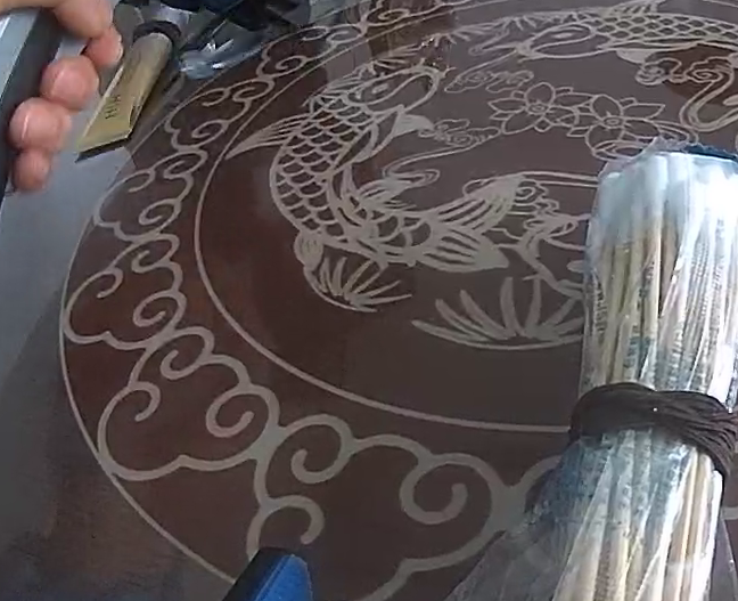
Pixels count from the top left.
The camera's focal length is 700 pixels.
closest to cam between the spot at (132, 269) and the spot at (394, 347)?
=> spot at (394, 347)
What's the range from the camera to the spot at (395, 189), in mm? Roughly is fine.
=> 220
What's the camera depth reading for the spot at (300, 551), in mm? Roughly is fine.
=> 142
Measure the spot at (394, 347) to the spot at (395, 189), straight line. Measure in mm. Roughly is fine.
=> 65
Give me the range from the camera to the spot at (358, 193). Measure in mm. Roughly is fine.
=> 225
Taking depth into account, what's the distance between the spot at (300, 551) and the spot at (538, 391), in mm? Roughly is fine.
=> 63
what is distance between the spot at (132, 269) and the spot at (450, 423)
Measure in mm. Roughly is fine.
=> 135
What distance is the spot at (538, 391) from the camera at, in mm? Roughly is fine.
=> 152
